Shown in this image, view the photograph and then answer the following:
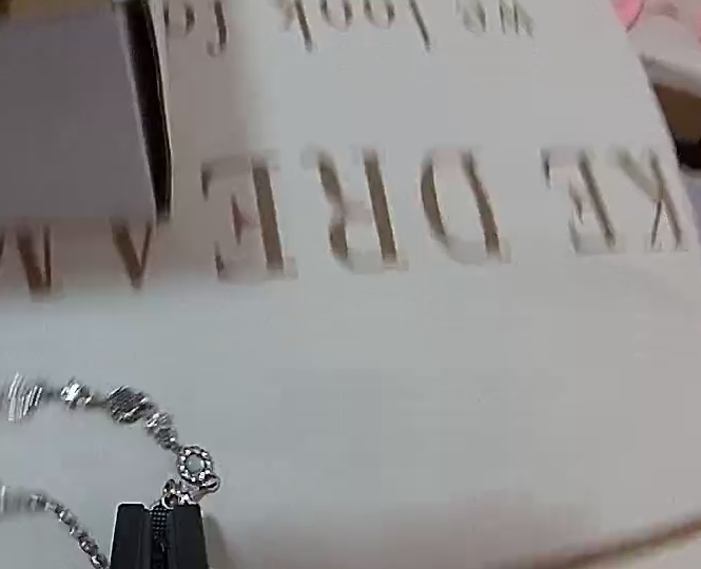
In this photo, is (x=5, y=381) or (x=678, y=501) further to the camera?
(x=678, y=501)

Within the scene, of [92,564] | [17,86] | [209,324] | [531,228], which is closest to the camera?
[17,86]

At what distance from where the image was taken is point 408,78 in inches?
6.81

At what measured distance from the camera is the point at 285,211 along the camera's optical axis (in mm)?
151

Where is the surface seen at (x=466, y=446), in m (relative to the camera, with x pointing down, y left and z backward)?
(0.035, -0.027, -0.142)

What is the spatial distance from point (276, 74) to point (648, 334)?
4.70 inches

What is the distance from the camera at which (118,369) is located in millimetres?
131

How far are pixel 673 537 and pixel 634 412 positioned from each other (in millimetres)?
35

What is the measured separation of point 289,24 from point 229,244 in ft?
0.230

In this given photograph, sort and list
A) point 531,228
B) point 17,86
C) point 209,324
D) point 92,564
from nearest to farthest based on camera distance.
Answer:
point 17,86 → point 92,564 → point 209,324 → point 531,228

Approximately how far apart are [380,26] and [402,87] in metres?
0.022

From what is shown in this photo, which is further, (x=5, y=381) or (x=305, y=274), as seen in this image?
(x=305, y=274)

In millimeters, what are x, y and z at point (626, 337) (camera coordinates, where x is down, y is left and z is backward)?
(12, -74, -162)

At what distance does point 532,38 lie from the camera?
0.626 ft

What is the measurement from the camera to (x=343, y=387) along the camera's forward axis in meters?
0.140

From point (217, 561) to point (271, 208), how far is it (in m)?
0.080

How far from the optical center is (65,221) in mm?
135

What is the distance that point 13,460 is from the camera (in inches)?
4.68

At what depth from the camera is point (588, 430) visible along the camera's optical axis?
0.495 ft

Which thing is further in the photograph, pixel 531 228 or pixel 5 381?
pixel 531 228

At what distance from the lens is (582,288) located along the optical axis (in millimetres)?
163

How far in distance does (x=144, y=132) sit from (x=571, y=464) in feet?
0.391

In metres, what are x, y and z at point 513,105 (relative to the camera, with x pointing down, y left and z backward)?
(-0.051, -0.049, -0.178)
